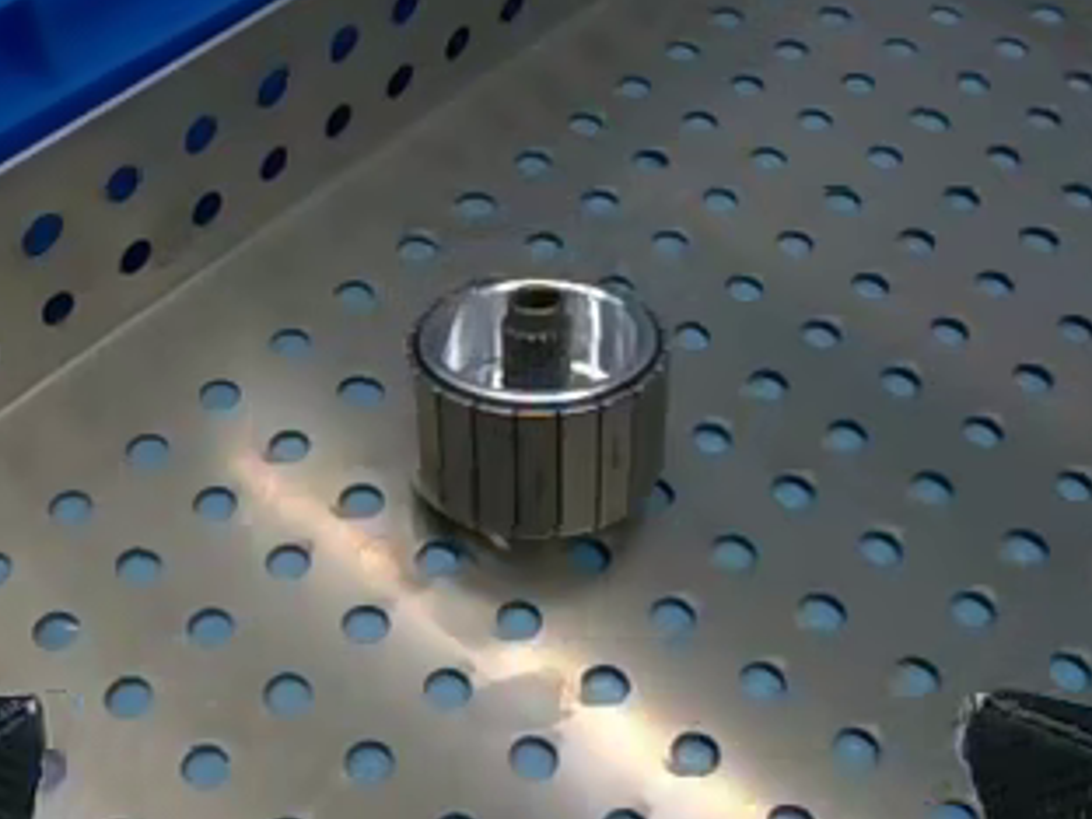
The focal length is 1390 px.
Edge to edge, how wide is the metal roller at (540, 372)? 36 mm
